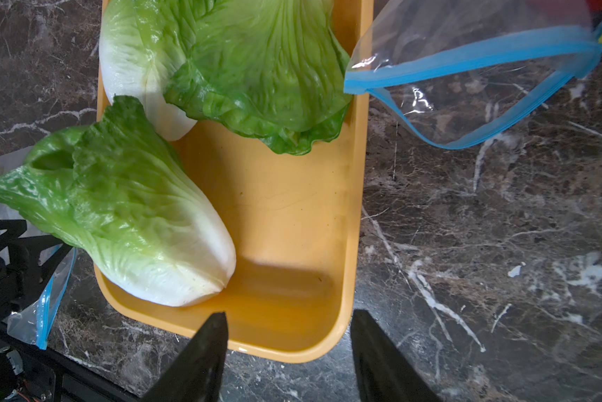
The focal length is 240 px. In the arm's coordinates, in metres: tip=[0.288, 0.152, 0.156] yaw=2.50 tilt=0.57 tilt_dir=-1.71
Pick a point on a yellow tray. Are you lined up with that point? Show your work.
Yellow tray: pixel (286, 202)
Going straight down, the gripper lands at: (332, 249)
Error right in the image ~ -0.047 m
Error up in the image ~ 0.042 m
Image right, in the arm's axes = (cos(yaw), sin(yaw)) = (cos(2.50), sin(2.50)) = (-0.801, 0.598)
Image up, in the arm's axes = (-sin(yaw), cos(yaw)) = (-0.598, -0.801)
Move = error right * image right + error up * image up = -0.047 * (-0.801, 0.598) + 0.042 * (-0.598, -0.801) = (0.013, -0.062) m
Goal = tip + move = (0.288, 0.152) + (0.013, -0.062) = (0.301, 0.090) m
Distance to move = sqrt(0.013**2 + (-0.062)**2) = 0.063 m
Lined up (within 0.02 m)? 0.063 >= 0.02, so no
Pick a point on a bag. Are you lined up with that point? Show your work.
Bag: pixel (466, 51)
Going straight down, the gripper lands at: (332, 249)
Error right in the image ~ 0.077 m
Error up in the image ~ 0.115 m
Image right, in the arm's axes = (cos(yaw), sin(yaw)) = (cos(2.50), sin(2.50)) = (-0.801, 0.598)
Image up, in the arm's axes = (-sin(yaw), cos(yaw)) = (-0.598, -0.801)
Move = error right * image right + error up * image up = 0.077 * (-0.801, 0.598) + 0.115 * (-0.598, -0.801) = (-0.130, -0.046) m
Goal = tip + move = (0.288, 0.152) + (-0.130, -0.046) = (0.158, 0.106) m
Distance to move = sqrt((-0.130)**2 + (-0.046)**2) = 0.138 m
Lined up (within 0.02 m)? 0.138 >= 0.02, so no
